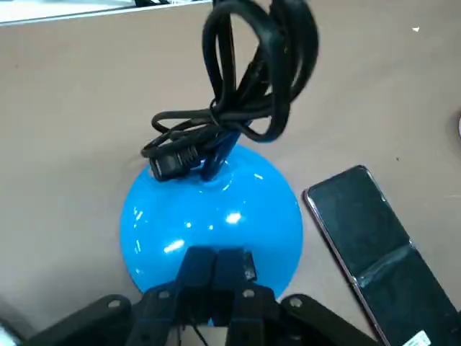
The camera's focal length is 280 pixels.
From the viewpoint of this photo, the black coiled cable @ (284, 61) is seven centimetres away.
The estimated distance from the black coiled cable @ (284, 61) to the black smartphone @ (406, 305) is twenty-four centimetres.
